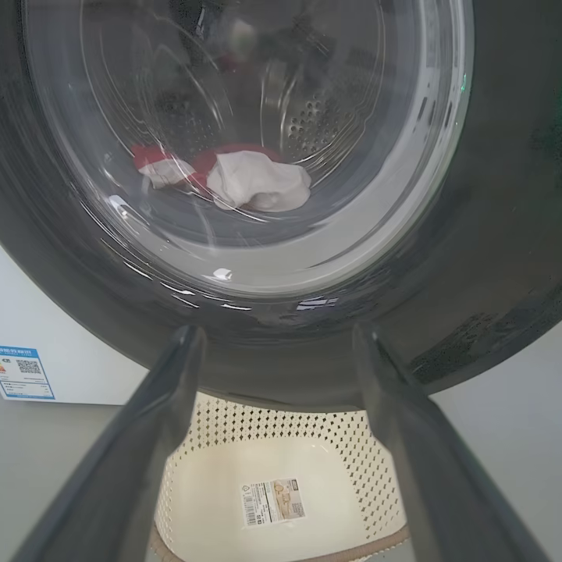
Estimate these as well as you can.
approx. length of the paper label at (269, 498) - 8.0cm
